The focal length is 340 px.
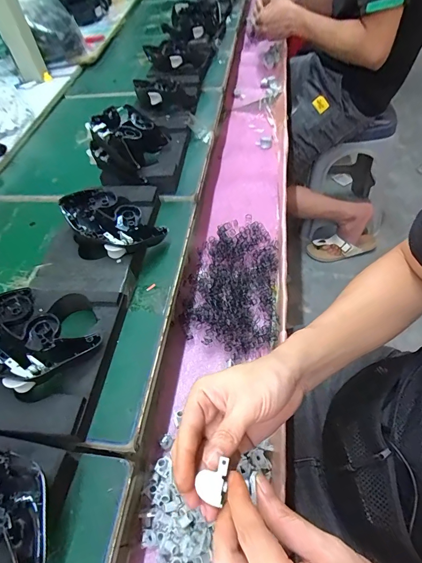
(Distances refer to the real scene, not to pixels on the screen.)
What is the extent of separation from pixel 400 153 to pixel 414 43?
0.82 m

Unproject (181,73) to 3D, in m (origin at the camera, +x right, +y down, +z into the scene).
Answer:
(-0.066, -0.455, 0.834)

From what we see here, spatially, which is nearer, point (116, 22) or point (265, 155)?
point (265, 155)

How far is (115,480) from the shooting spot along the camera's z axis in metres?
0.30

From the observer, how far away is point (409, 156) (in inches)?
72.31

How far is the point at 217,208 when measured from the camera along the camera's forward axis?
2.330 ft

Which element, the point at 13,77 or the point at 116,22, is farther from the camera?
the point at 116,22

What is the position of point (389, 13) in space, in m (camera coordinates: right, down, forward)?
(0.437, -0.645, 0.939)

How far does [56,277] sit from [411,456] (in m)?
0.46

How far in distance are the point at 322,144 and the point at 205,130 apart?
66.3 centimetres

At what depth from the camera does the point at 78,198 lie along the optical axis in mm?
501

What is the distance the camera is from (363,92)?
1179mm

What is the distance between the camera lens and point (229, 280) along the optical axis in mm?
571

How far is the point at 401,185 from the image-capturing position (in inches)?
67.91

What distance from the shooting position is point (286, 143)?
2.666 feet

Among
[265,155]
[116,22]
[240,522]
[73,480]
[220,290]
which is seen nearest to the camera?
[240,522]

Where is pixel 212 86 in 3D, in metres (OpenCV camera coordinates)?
(0.002, -0.456, 0.890)

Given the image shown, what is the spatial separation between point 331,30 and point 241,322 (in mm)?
982

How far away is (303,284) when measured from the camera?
4.607 ft

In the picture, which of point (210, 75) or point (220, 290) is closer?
point (220, 290)

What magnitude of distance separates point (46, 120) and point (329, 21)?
2.630ft

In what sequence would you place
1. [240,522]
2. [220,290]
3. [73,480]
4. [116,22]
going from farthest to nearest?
[116,22] → [220,290] → [73,480] → [240,522]

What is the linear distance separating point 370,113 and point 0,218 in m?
1.17
